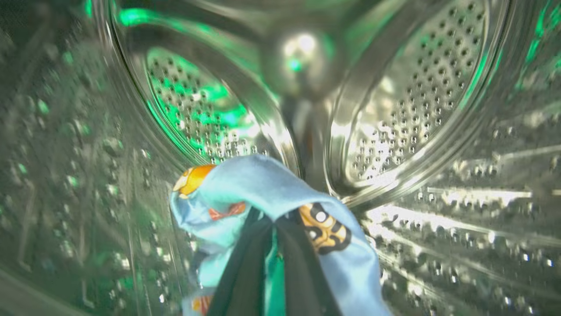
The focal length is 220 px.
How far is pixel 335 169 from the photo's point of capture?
36.3 centimetres

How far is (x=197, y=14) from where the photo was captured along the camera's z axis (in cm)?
25.2

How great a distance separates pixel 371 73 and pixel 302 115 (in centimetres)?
10.4

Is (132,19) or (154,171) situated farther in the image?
(154,171)

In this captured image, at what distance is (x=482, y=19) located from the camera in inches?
9.50

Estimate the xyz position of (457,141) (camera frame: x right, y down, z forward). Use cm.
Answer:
(26.1, -1.5, 30.6)

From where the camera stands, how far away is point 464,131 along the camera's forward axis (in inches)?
11.68

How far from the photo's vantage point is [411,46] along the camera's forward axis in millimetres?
264

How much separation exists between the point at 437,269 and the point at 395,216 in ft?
0.293

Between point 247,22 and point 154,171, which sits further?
point 154,171

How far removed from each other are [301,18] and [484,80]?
249 mm

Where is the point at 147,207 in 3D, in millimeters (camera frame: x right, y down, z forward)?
(-173, 74, 281)

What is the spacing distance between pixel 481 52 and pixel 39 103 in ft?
1.613

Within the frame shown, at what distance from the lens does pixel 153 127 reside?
1.084 feet

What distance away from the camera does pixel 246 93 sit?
12.22 inches

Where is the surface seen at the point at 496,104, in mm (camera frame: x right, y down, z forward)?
(277, -60, 259)

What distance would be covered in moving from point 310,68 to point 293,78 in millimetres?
25

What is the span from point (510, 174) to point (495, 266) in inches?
4.08

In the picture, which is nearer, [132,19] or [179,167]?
[132,19]

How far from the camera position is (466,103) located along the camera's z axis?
28.6 cm

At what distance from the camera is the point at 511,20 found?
8.97 inches
